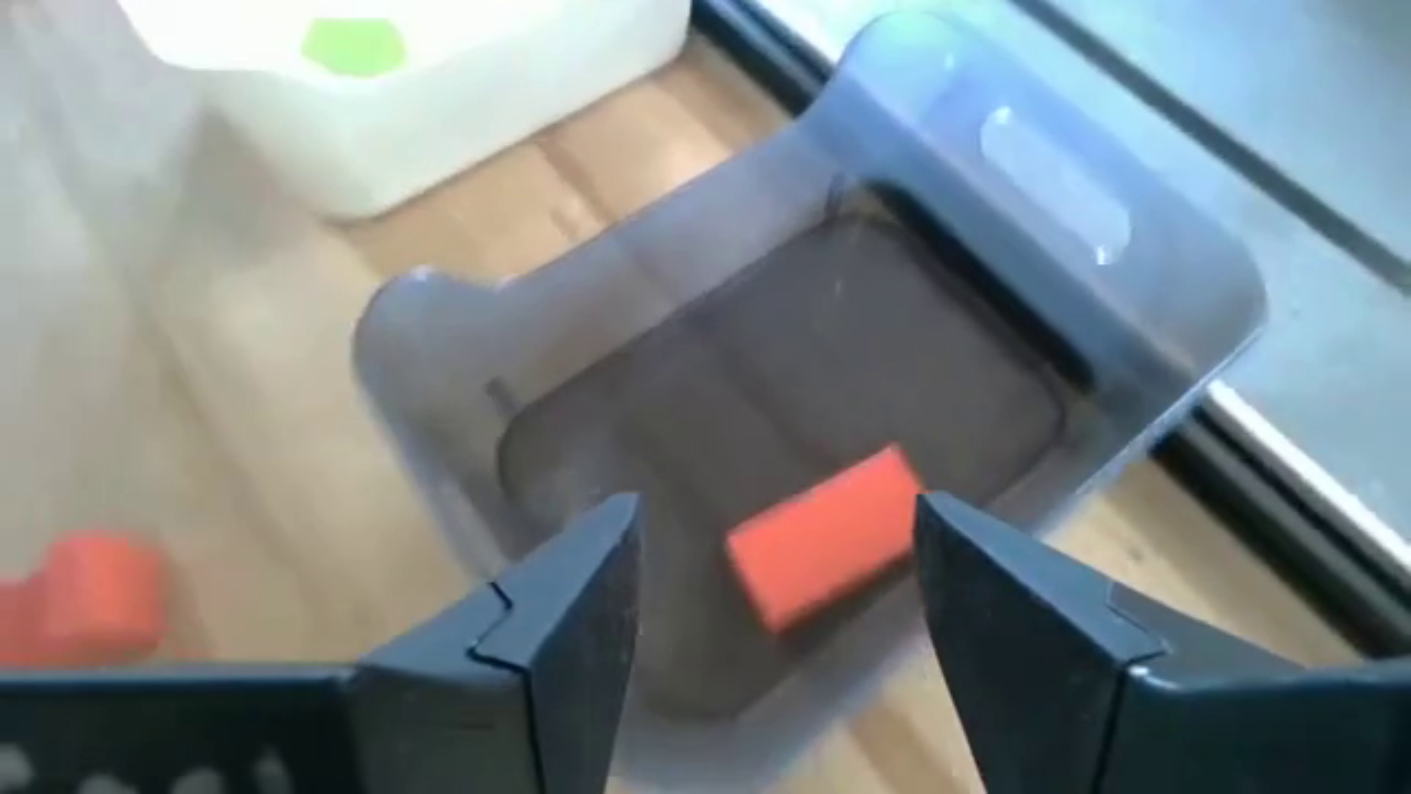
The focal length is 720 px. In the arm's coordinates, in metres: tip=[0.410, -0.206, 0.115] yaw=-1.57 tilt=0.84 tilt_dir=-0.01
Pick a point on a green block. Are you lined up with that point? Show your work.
Green block: pixel (353, 45)
Spot straight below the gripper: (752, 642)
Offset right in the picture ≈ -0.152 m
Offset up in the picture ≈ 0.213 m
Picture right, in the arm's axes = (cos(yaw), sin(yaw)) = (cos(-1.57), sin(-1.57)) = (0.001, -1.000)
Picture up, in the arm's axes = (-sin(yaw), cos(yaw)) = (1.000, 0.001)
Move = offset right × picture right + offset up × picture up = -0.152 × (0.001, -1.000) + 0.213 × (1.000, 0.001) = (0.213, 0.152) m
Goal = tip + move = (0.410, -0.206) + (0.213, 0.152) = (0.623, -0.054) m
Distance to move = √(0.213² + 0.152²) = 0.262 m
Lined up (within 0.02 m)? 0.262 ≥ 0.02, so no
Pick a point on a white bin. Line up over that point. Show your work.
White bin: pixel (442, 65)
Spot straight below the gripper: (752, 642)
Offset right in the picture ≈ -0.105 m
Offset up in the picture ≈ 0.177 m
Picture right, in the arm's axes = (cos(yaw), sin(yaw)) = (cos(-1.57), sin(-1.57)) = (0.001, -1.000)
Picture up, in the arm's axes = (-sin(yaw), cos(yaw)) = (1.000, 0.001)
Move = offset right × picture right + offset up × picture up = -0.105 × (0.001, -1.000) + 0.177 × (1.000, 0.001) = (0.177, 0.105) m
Goal = tip + move = (0.410, -0.206) + (0.177, 0.105) = (0.587, -0.101) m
Distance to move = √(0.177² + 0.105²) = 0.206 m
Lined up to begin with (within 0.02 m)? 0.206 ≥ 0.02, so no
